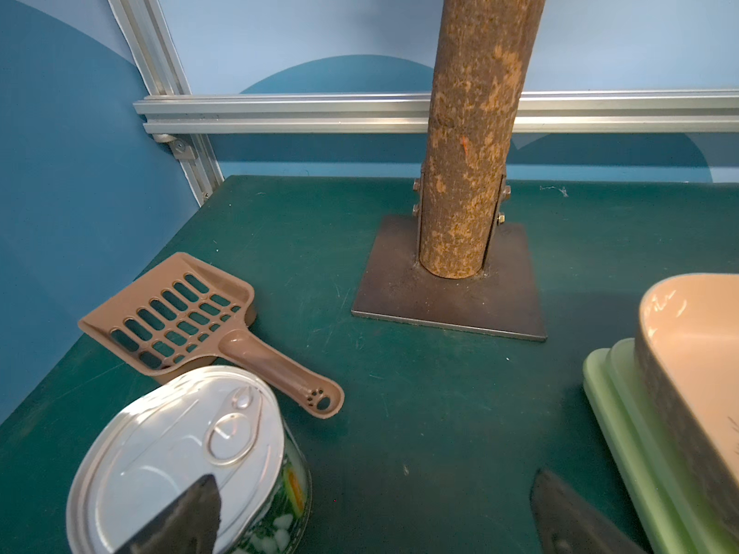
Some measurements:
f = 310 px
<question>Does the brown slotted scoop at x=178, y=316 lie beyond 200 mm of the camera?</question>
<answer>yes</answer>
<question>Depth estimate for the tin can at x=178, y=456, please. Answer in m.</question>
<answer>0.119 m</answer>
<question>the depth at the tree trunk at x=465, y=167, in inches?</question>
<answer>7.8 in</answer>
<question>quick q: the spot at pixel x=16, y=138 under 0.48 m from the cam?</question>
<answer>yes</answer>
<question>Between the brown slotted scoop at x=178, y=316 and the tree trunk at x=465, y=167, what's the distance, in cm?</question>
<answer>23.1 cm</answer>
